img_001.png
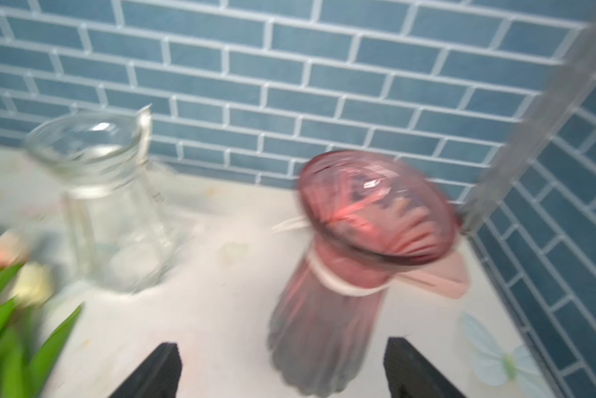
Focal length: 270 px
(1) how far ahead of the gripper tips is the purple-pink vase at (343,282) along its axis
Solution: 76 millimetres
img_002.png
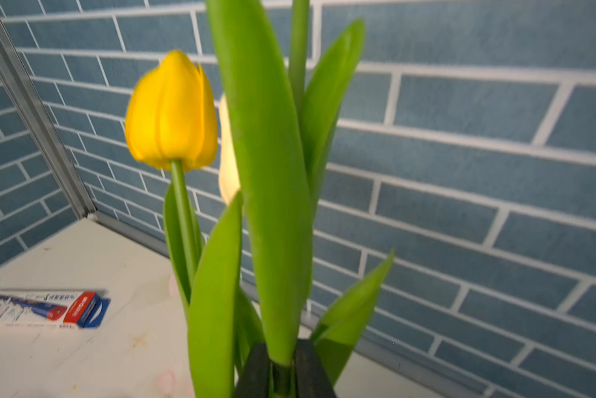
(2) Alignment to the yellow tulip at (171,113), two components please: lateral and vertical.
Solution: left 41 millimetres; up 70 millimetres
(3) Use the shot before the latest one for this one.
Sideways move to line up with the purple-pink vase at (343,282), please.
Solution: right 45 millimetres
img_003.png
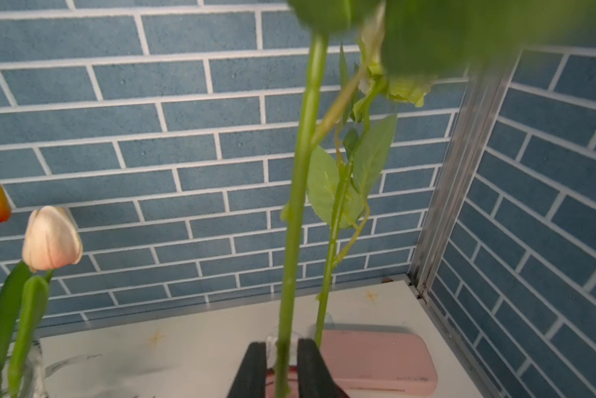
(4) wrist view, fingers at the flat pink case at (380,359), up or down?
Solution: down
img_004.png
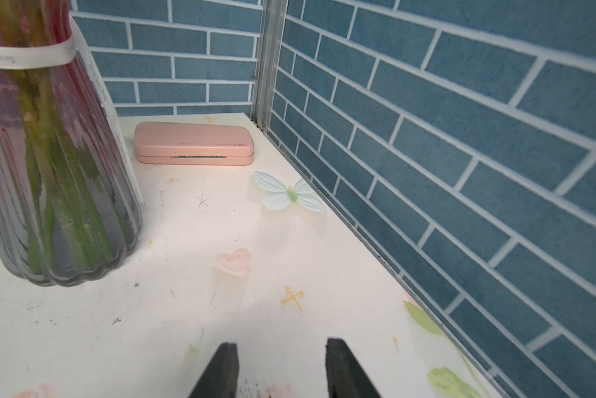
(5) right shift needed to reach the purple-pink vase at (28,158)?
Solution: no
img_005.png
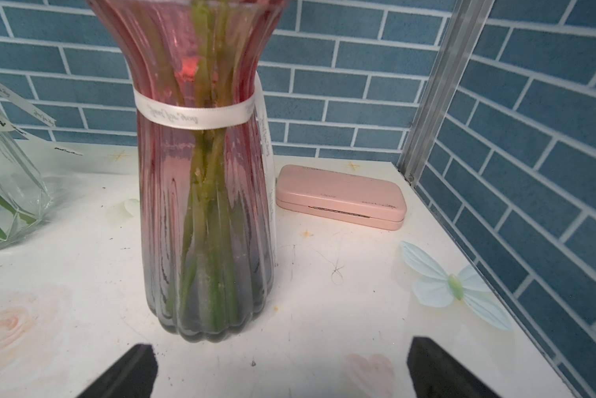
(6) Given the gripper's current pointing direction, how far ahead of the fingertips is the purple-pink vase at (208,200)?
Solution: 71 millimetres
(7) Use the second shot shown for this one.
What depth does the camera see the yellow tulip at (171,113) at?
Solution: 102 millimetres
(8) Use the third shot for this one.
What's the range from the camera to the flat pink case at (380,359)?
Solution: 386 millimetres
